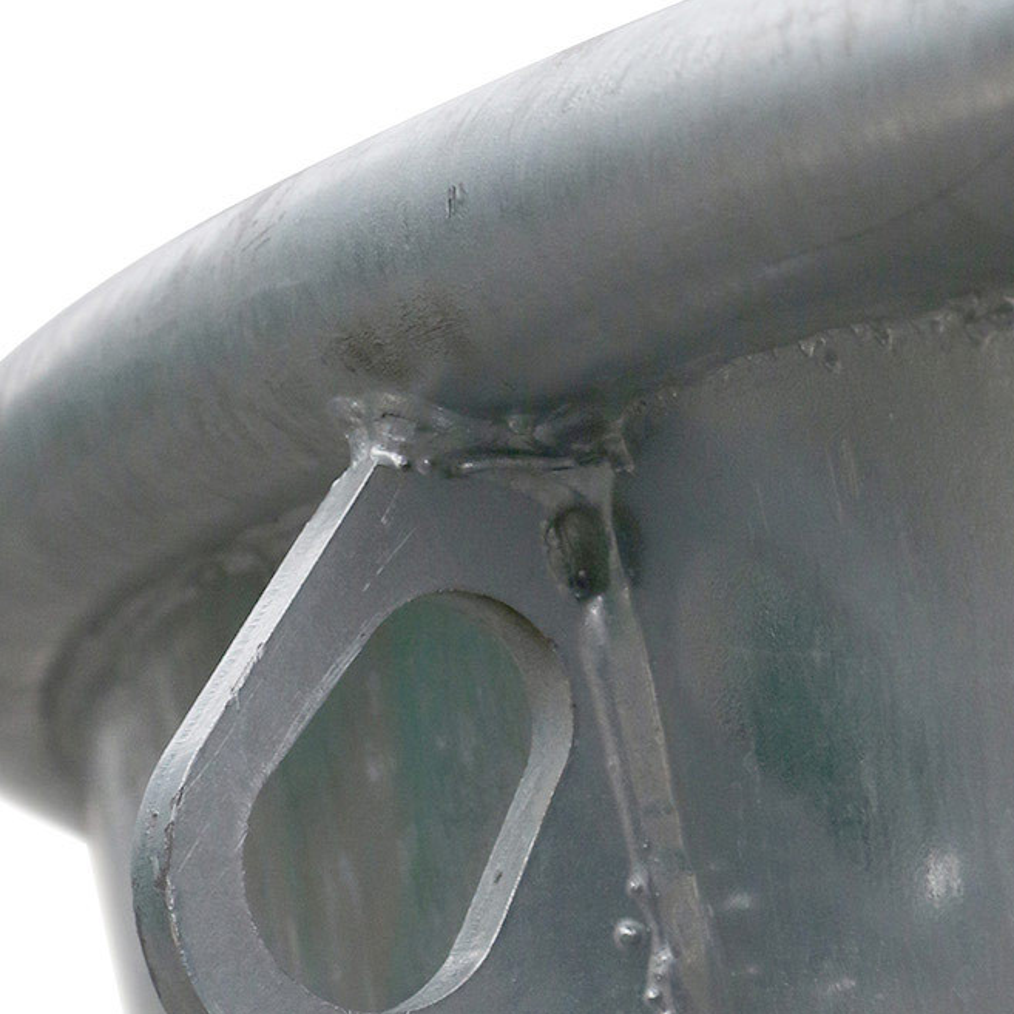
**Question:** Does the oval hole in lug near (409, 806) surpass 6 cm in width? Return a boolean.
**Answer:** False

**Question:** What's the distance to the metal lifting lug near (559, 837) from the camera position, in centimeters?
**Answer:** It's roughly 51.3 cm from the lens.

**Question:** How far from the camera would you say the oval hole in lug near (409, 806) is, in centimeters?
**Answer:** I'd estimate 55.5 cm.

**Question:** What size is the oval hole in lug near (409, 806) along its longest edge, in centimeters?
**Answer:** About 6.3 cm.

